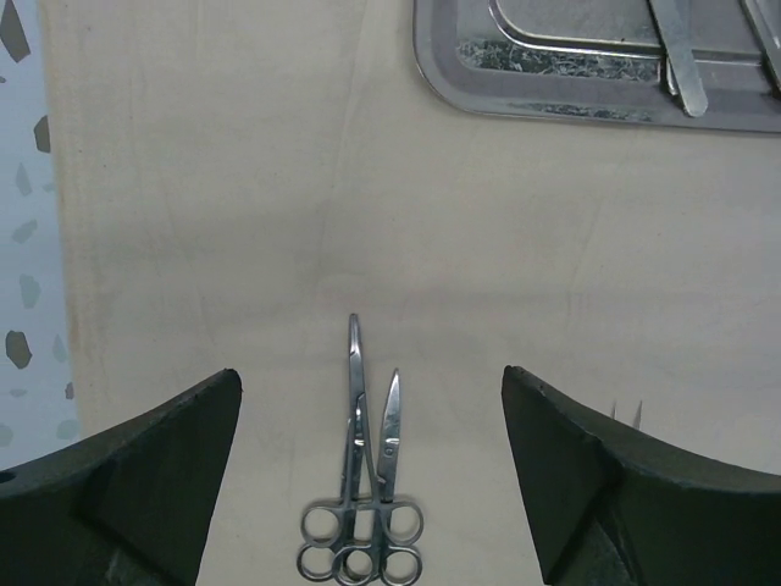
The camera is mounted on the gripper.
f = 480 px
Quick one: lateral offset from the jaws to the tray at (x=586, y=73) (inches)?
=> 4.0in to the right, roughly.
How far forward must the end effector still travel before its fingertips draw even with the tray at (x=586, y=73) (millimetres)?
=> The tray at (x=586, y=73): 156mm.
